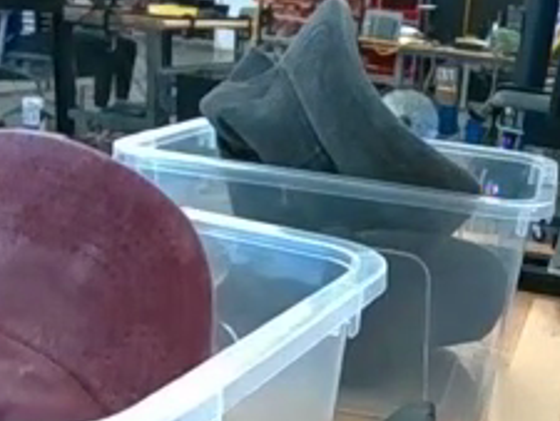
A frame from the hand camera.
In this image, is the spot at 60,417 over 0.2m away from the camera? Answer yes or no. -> yes
